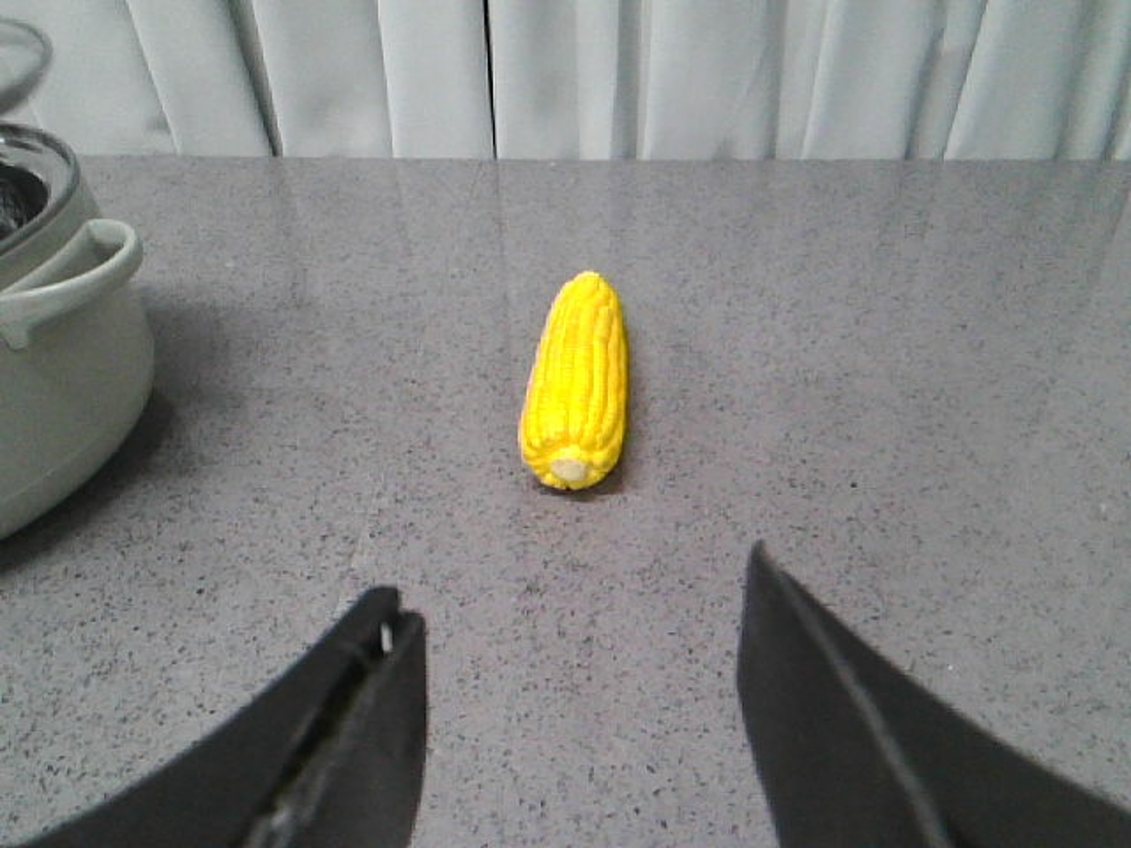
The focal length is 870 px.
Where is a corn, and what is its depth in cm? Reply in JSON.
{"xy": [571, 428], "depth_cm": 40.6}
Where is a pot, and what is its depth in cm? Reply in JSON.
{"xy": [76, 340], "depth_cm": 38.3}
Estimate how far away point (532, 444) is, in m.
0.41
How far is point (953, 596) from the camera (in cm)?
37.3
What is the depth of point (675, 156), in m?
0.76
